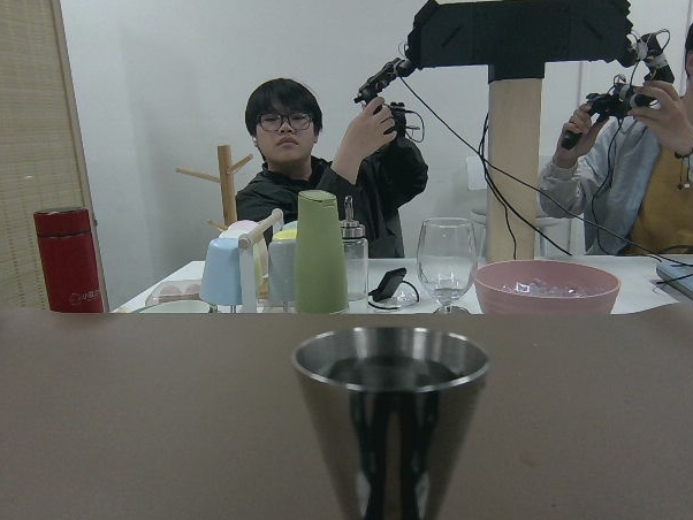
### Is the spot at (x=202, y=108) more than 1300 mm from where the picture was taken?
Yes

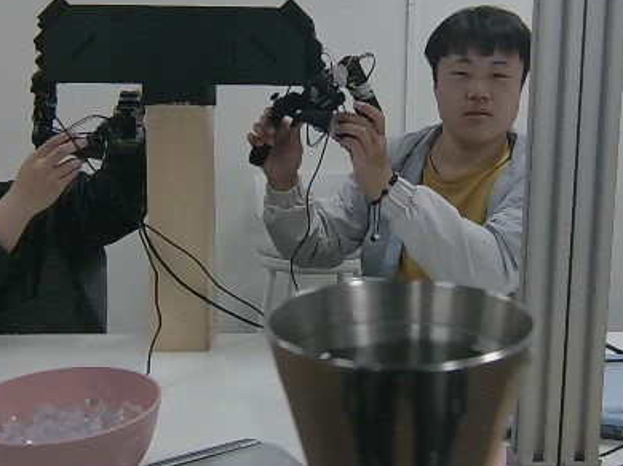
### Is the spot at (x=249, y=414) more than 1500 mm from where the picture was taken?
No

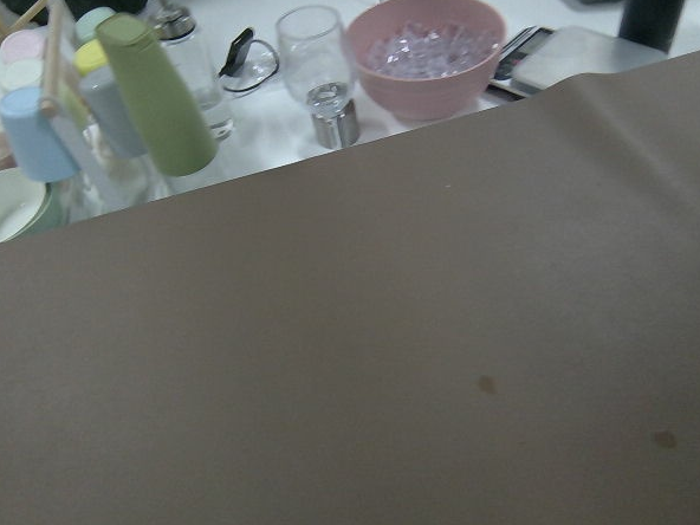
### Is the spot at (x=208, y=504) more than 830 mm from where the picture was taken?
No

